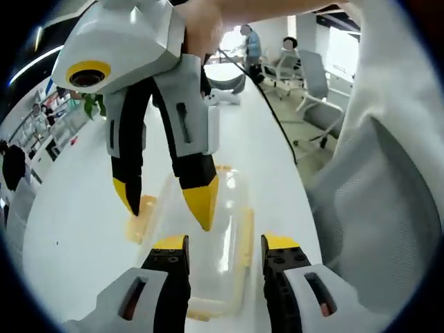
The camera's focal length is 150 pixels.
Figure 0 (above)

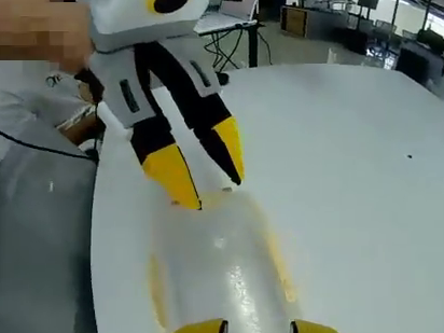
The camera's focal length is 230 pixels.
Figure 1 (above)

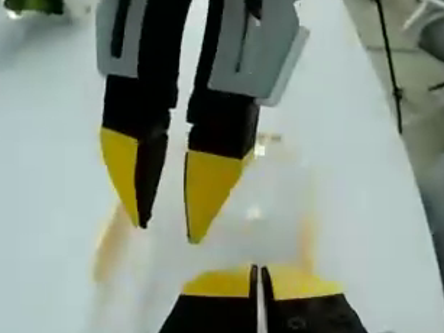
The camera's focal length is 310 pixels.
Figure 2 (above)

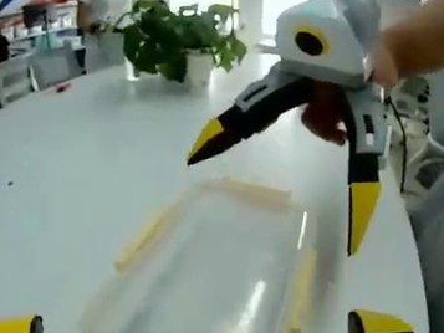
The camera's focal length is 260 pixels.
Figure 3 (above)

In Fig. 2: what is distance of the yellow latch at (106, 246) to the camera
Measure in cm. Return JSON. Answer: {"value_cm": 23.5}
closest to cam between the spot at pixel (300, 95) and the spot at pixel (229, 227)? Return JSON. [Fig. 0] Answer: {"value": "spot at pixel (229, 227)"}
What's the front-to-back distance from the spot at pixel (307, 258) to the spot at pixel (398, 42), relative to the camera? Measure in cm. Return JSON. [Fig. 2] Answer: {"value_cm": 141.7}
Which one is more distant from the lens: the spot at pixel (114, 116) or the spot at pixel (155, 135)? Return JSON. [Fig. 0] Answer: {"value": "spot at pixel (155, 135)"}
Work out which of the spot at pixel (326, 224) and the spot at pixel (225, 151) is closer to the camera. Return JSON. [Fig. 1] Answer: {"value": "spot at pixel (225, 151)"}
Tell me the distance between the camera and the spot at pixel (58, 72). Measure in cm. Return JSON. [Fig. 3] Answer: {"value_cm": 235.9}
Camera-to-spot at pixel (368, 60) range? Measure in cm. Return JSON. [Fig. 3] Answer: {"value_cm": 17.1}
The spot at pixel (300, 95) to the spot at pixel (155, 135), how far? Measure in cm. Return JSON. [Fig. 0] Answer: {"value_cm": 298.5}
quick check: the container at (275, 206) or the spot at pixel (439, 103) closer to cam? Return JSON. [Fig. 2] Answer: {"value": "container at (275, 206)"}
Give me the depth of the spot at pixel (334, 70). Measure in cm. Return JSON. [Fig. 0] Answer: {"value_cm": 265.9}
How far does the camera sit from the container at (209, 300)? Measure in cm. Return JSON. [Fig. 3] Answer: {"value_cm": 20.1}
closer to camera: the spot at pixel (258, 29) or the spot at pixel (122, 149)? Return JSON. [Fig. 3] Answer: {"value": "spot at pixel (122, 149)"}
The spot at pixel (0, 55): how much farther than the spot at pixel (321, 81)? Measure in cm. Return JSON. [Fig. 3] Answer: {"value_cm": 214.8}
